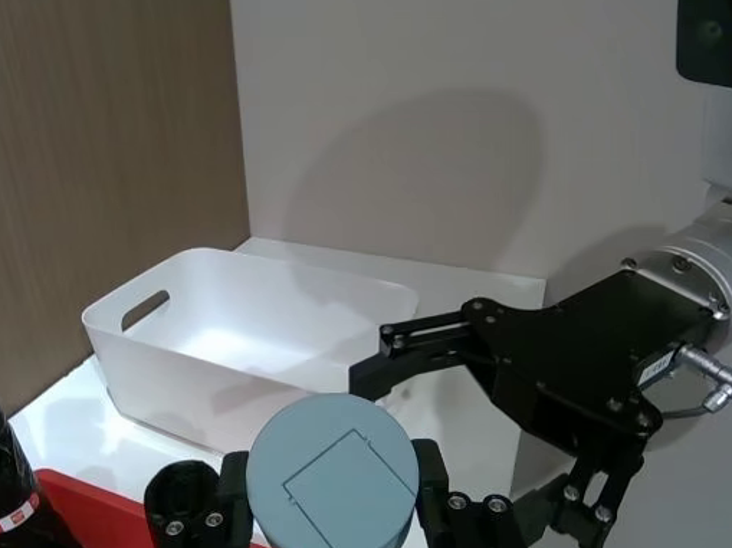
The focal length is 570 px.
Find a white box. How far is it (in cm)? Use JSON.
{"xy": [250, 334], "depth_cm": 70.2}
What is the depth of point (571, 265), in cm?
75.4
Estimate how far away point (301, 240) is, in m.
0.924
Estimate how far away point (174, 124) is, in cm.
74.2
